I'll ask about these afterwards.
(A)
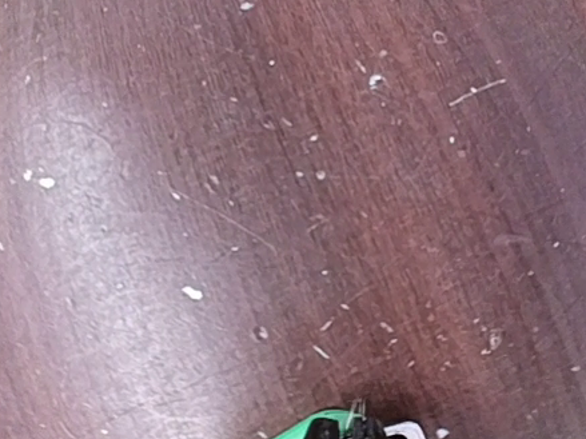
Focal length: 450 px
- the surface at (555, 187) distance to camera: 10.5 centimeters
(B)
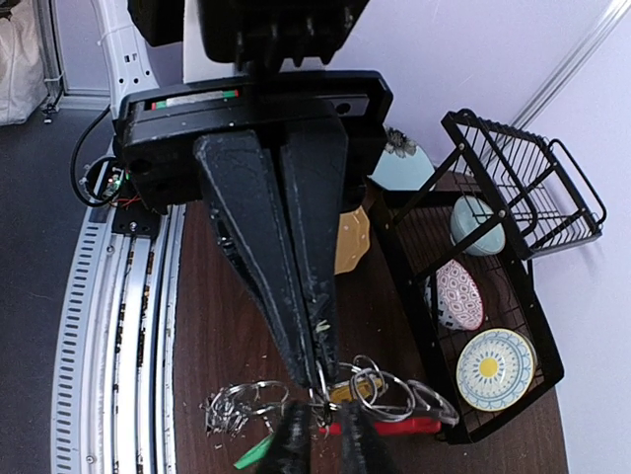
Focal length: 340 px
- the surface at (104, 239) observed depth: 40.0 centimeters
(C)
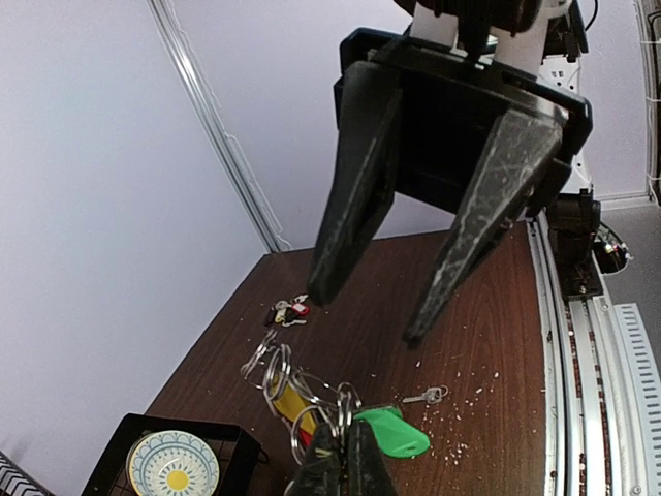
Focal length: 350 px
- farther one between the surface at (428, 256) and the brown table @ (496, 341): the surface at (428, 256)
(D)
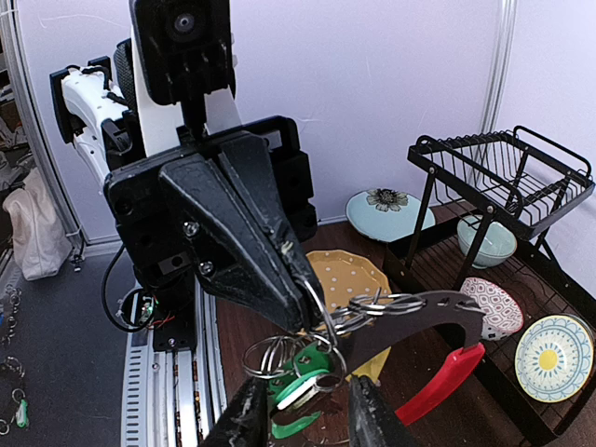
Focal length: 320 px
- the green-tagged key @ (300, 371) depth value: 8.7 centimeters
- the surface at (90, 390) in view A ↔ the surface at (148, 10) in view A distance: 10.4 centimeters
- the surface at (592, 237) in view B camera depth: 38.0 centimeters
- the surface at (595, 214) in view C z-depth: 41.5 centimeters
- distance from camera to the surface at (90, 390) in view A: 10.8 centimeters
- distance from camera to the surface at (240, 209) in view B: 9.0 centimeters
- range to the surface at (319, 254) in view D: 56.6 centimeters
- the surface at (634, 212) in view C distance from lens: 53.0 centimeters
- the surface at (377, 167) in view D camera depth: 71.0 centimeters
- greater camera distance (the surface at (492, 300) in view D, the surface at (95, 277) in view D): the surface at (95, 277) in view D
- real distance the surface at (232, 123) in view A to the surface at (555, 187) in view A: 8.5 centimeters
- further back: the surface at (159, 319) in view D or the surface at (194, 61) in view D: the surface at (159, 319) in view D
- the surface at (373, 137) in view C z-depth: 9.9 centimeters
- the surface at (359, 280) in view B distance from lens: 50.5 centimeters
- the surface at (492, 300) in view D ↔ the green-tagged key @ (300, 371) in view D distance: 47.0 centimeters
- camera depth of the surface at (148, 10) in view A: 11.2 centimeters
